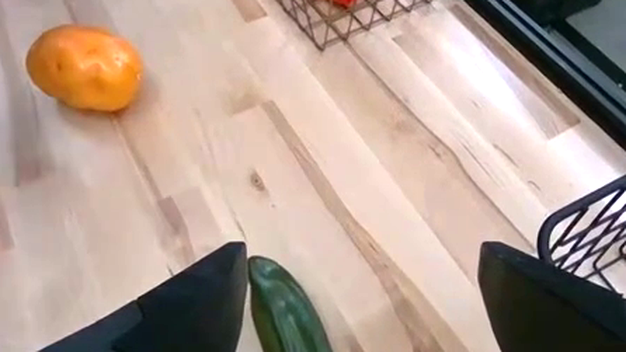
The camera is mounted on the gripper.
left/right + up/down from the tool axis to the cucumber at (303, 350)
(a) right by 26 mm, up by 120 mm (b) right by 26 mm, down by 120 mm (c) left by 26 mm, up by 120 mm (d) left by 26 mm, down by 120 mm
d
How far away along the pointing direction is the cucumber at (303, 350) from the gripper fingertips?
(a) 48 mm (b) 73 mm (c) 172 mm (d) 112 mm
d
